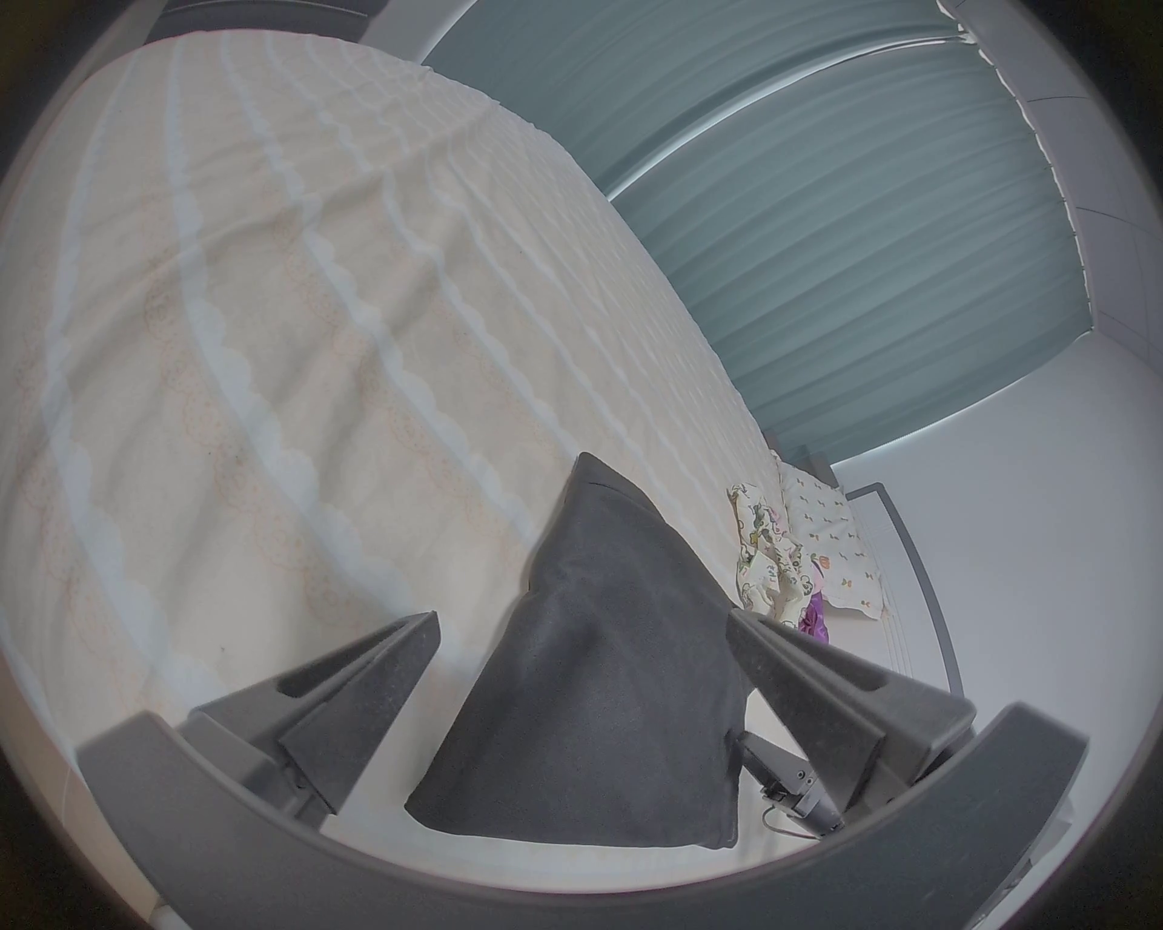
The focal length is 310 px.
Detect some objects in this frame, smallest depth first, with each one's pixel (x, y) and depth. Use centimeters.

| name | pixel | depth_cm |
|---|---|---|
| floral crumpled cloth | [776, 580] | 37.3 |
| purple cloth | [812, 623] | 48.9 |
| white patterned pillow | [820, 518] | 100.7 |

